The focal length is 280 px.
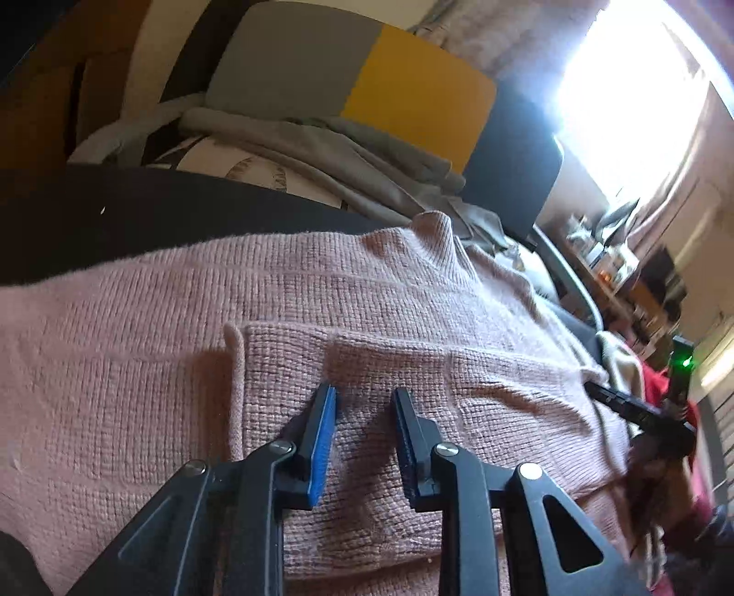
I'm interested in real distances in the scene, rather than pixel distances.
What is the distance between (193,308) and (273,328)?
4.6 centimetres

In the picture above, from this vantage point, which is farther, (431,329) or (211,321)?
(431,329)

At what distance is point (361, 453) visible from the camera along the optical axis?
0.110 m

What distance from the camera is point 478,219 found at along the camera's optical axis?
2.127 ft

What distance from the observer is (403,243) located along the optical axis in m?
0.207

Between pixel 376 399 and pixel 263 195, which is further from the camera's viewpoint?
pixel 263 195

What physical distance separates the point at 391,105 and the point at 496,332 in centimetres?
69.2

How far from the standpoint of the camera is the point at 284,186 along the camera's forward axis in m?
0.461

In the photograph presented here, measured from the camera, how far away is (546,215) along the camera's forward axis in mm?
1072

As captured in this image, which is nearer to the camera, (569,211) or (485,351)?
(485,351)

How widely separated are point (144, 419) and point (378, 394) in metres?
0.104

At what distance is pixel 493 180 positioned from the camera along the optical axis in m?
0.731

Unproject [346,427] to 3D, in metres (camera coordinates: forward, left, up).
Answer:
(0.115, 0.006, -0.047)

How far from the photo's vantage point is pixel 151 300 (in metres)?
0.116

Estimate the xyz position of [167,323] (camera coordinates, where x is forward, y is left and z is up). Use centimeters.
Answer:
(11.3, 9.2, -0.2)

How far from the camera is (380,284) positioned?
0.171m

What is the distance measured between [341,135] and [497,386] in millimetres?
611

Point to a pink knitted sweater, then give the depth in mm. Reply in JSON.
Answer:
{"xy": [320, 293], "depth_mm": 150}
